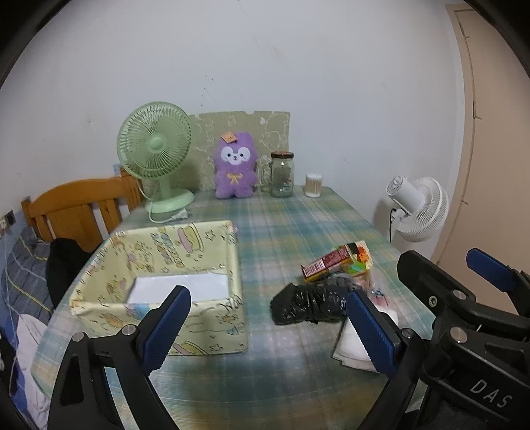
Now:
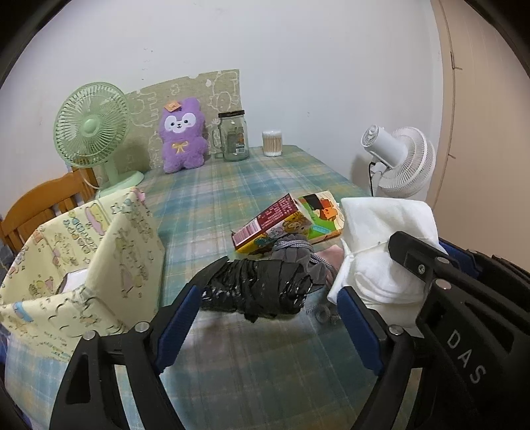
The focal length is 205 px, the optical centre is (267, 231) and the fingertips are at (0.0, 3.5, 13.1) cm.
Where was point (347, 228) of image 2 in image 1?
[374, 269]
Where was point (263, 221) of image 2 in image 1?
[327, 262]
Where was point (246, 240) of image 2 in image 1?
[313, 273]
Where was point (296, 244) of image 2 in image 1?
[343, 276]
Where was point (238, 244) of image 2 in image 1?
[308, 275]
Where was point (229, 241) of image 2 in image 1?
[290, 271]
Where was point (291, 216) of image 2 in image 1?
[345, 260]
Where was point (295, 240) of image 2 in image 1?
[342, 274]
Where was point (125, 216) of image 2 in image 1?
[236, 247]
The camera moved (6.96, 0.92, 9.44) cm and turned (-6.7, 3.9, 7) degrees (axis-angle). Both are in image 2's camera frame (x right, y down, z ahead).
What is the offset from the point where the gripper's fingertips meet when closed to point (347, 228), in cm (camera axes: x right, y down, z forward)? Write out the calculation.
Same point in image 1: (374, 269)
Lens distortion: too large to triangulate
Estimated depth ~ 14.0 cm
Right of the camera ~ 5.9 cm
Down from the camera ~ -0.2 cm
From the fingertips = (right, down, depth) - fingertips = (5.9, -0.2, 14.0) - (0.0, 3.5, 13.1) = (5.9, -3.7, 0.9) cm
Is that point where the fingertips would close? no
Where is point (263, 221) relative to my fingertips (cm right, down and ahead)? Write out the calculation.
Same point in image 1: (327, 262)
Lens distortion: too large to triangulate
Estimated depth ~ 18.4 cm
Right of the camera = (x - centre x) * depth / focal length = (263 - 267) * 18.4 / 205 = -0.4 cm
Down from the camera = (y - centre y) * depth / focal length = (221 - 231) * 18.4 / 205 = -0.9 cm
From the fingertips = (right, down, depth) - fingertips = (-0.4, -0.9, 18.4) - (0.0, 3.5, 13.1) = (-0.4, -4.4, 5.3) cm
Is that point where the fingertips would close? no
